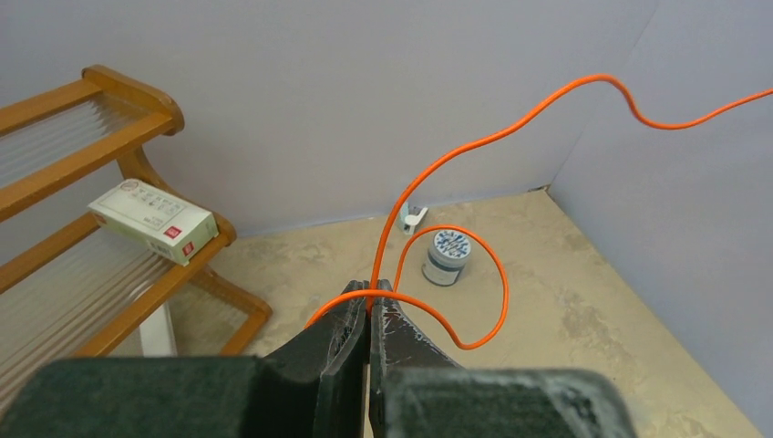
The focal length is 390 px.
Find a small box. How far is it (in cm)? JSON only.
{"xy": [135, 210], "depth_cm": 39.7}
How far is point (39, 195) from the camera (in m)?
0.27
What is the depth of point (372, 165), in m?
0.64
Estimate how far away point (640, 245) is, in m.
0.71
